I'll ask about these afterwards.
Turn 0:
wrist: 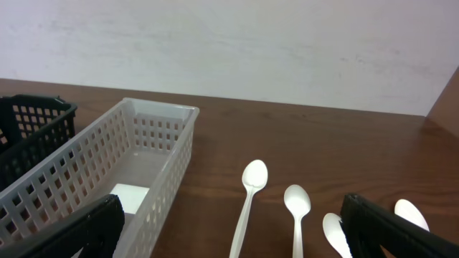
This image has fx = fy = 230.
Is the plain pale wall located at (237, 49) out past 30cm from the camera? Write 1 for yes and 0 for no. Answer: 1
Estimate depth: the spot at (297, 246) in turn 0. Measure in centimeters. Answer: 27.0cm.
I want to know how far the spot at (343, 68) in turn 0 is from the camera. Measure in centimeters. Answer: 57.4cm.
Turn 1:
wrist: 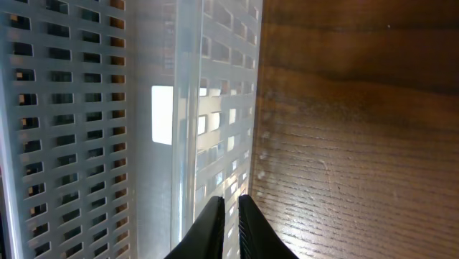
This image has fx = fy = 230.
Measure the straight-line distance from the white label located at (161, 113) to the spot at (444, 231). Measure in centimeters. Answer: 18.5cm.
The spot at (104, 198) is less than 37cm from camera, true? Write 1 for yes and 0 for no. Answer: 1
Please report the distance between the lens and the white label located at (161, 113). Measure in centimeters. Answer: 17.9cm.
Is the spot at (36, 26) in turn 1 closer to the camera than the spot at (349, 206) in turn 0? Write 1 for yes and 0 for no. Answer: 0
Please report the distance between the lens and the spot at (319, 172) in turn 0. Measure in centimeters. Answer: 39.2cm.
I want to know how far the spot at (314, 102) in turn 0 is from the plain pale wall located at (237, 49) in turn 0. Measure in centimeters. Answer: 25.2cm.
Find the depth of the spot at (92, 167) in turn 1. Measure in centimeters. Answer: 17.0cm.
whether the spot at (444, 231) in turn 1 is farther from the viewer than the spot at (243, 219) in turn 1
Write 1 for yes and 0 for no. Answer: 1
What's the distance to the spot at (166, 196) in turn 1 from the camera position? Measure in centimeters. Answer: 19.8cm.
